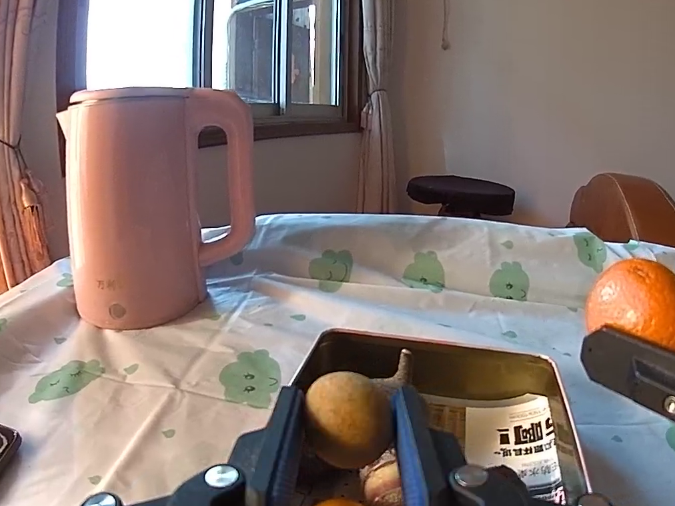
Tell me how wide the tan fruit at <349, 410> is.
Probably around 0.023 m.
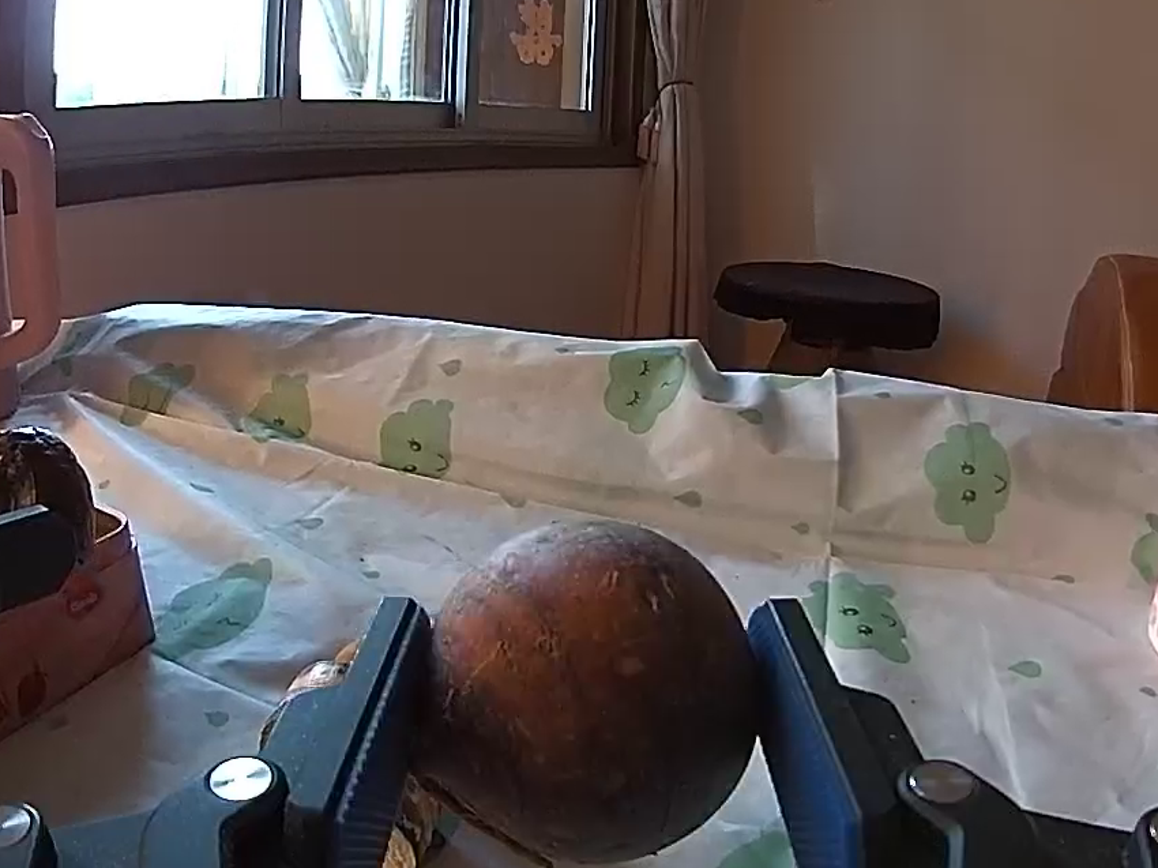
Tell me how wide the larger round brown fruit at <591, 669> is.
Probably around 0.041 m.
